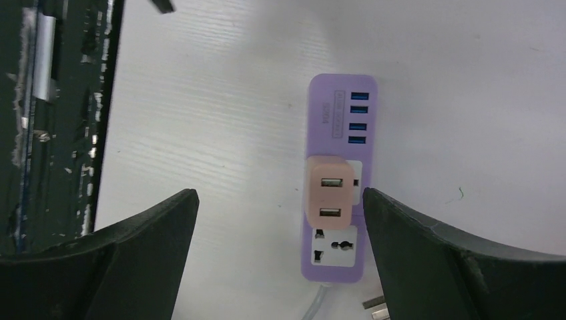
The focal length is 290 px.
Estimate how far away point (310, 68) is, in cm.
23.2
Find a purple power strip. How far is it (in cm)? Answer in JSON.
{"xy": [338, 91], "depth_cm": 20.5}
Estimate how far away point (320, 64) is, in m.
0.231
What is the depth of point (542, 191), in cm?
23.4
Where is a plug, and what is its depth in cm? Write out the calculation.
Pixel: (329, 190)
Edges: (305, 191), (352, 193)
Size in the image = sqrt((352 - 305)^2 + (193 - 191)^2) = 47 px
Real size: about 2.8 cm
Depth = focal length * real size / size in the image = 290 * 2.8 / 47 = 17.3 cm
